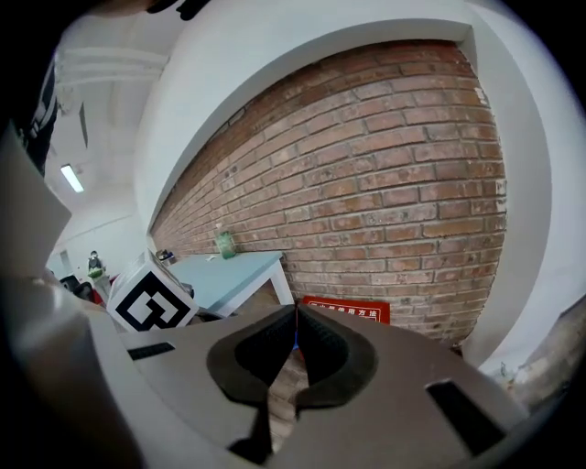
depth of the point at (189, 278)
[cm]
60
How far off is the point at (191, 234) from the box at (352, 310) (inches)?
56
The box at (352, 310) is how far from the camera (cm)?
46
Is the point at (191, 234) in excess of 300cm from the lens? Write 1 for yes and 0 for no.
0
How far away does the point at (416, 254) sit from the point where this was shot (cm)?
39
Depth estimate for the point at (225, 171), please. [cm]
68
